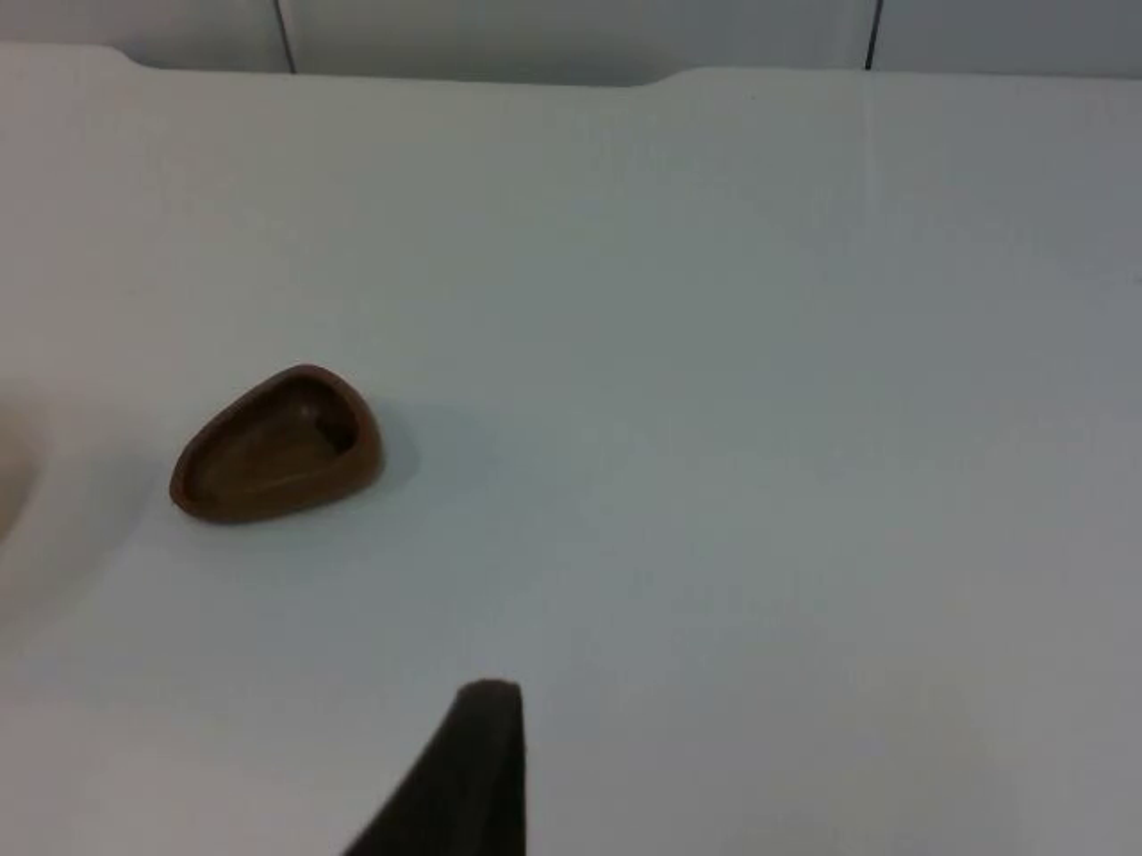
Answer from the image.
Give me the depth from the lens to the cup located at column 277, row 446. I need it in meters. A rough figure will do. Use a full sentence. Looking through the camera, the cup located at column 277, row 446 is about 0.51 m away.
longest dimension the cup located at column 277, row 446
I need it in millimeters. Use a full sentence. The maximum extent of the cup located at column 277, row 446 is roughly 95 mm.
